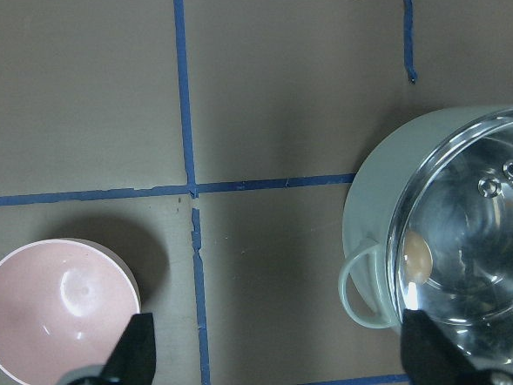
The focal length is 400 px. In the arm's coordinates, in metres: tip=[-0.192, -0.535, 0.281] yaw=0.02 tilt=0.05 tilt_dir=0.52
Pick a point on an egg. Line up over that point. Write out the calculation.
Egg: at (418, 258)
Where the gripper would land: (244, 207)
Error right in the image ≈ 0.167 m
Error up in the image ≈ -0.042 m
Image right, in the arm's axes = (cos(yaw), sin(yaw)) = (cos(0.02), sin(0.02)) = (1.000, 0.020)
Image up, in the arm's axes = (-sin(yaw), cos(yaw)) = (-0.020, 1.000)
Move = error right × image right + error up × image up = 0.167 × (1.000, 0.020) + (-0.042) × (-0.020, 1.000) = (0.168, -0.039) m
Target = tip + move = (-0.192, -0.535) + (0.168, -0.039) = (-0.024, -0.574) m
Distance to move = √(0.168² + (-0.039)²) = 0.172 m
Lined up before the move (within 0.02 m)? 0.172 ≥ 0.02, so no
